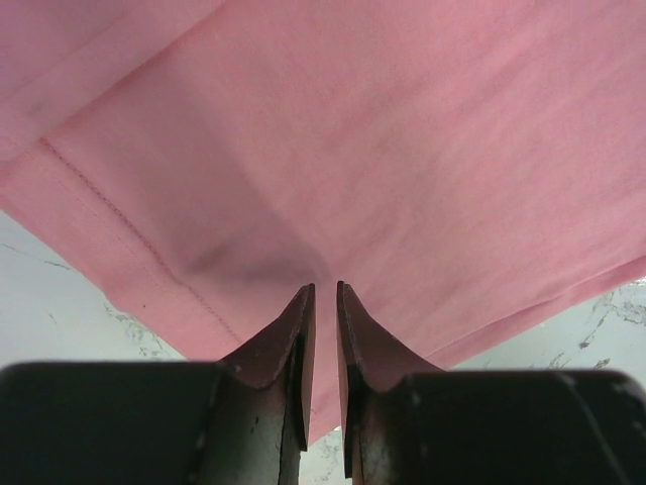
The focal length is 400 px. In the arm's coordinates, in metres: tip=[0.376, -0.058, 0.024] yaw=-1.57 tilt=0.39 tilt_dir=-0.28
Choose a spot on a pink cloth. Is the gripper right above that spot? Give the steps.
Pink cloth: pixel (216, 156)
Where the gripper would land: (321, 274)
Offset right in the image ≈ -0.034 m
Offset up in the image ≈ 0.051 m
Image right, in the arm's axes = (cos(yaw), sin(yaw)) = (cos(-1.57), sin(-1.57)) = (0.001, -1.000)
Image up, in the arm's axes = (-sin(yaw), cos(yaw)) = (1.000, 0.001)
Move = offset right * image right + offset up * image up = -0.034 * (0.001, -1.000) + 0.051 * (1.000, 0.001) = (0.051, 0.034) m
Target = tip + move = (0.376, -0.058) + (0.051, 0.034) = (0.427, -0.024) m
Distance to move = sqrt(0.051^2 + 0.034^2) = 0.061 m
Lined up (within 0.02 m)? 0.061 >= 0.02, so no
